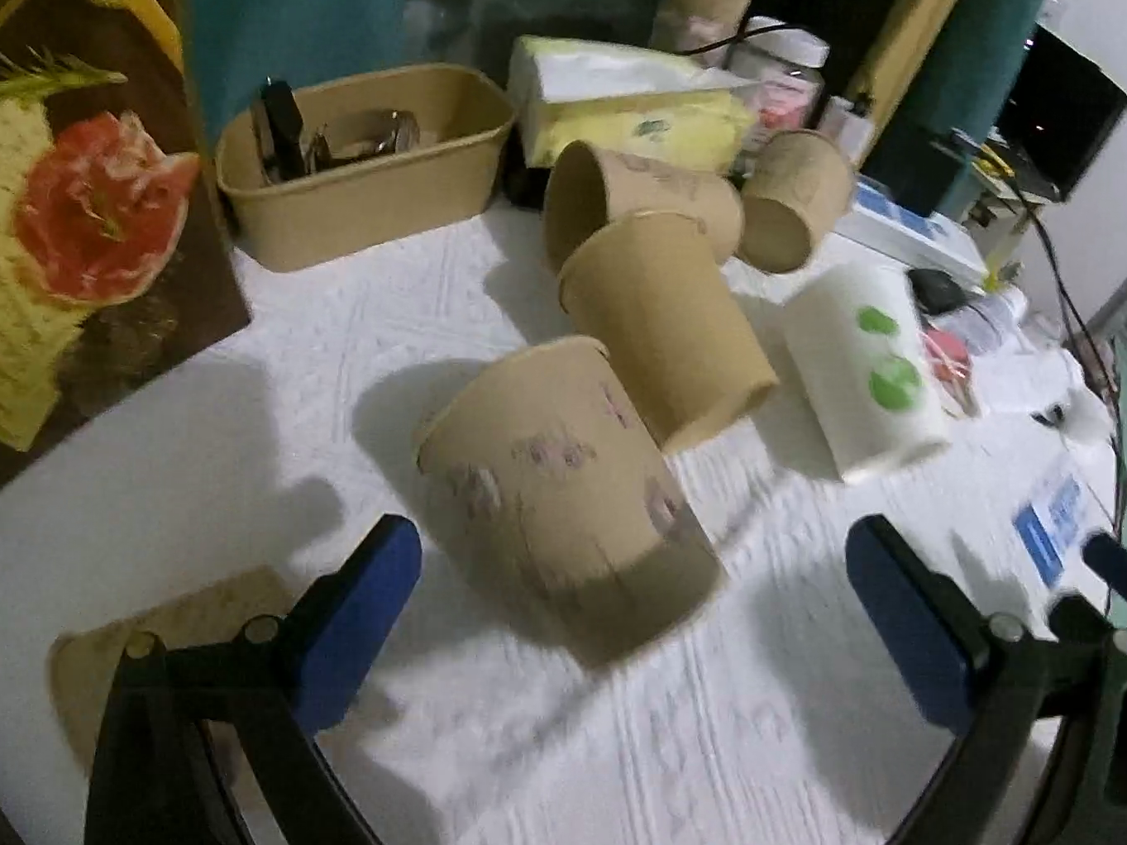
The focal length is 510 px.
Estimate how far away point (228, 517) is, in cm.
14.3
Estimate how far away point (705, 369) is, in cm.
17.6
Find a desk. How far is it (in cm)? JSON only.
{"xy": [637, 758], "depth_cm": 13.3}
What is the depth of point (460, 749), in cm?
12.2
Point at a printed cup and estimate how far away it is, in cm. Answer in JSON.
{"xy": [553, 494], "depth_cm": 12.3}
